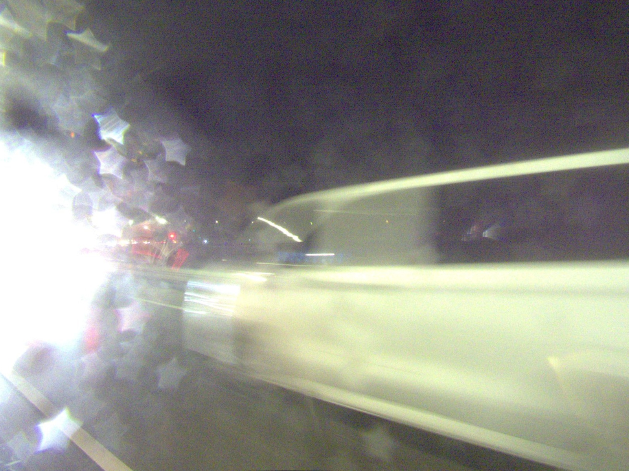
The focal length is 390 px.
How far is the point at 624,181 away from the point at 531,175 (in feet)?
1.60

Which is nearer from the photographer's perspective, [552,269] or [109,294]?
[552,269]

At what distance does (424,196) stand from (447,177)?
0.63ft

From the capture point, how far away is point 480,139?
2329 mm

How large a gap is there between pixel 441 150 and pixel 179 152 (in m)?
1.79

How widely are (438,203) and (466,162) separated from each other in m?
0.36

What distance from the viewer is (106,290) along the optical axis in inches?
393

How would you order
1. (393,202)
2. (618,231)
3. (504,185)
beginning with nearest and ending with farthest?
(618,231), (504,185), (393,202)

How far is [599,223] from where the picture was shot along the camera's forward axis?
2.10 meters

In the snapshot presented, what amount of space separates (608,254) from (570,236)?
0.18 metres

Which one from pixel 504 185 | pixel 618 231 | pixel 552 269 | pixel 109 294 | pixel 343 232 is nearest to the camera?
pixel 618 231

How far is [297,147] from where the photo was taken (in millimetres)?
2424

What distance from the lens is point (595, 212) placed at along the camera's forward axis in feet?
6.87

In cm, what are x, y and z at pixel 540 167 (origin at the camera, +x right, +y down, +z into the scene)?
(130, -39, 235)

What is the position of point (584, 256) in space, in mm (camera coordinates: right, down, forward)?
(1370, 103, 2079)

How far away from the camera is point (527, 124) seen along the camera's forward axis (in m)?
2.28

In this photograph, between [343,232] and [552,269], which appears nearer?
[552,269]

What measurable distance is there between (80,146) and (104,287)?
8.78 metres

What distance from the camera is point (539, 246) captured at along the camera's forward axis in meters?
2.14

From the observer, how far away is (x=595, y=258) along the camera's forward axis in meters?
2.05

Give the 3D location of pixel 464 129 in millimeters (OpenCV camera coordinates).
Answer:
(947, -655, 2556)

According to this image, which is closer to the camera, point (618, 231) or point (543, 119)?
point (618, 231)

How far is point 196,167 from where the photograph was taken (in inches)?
97.7
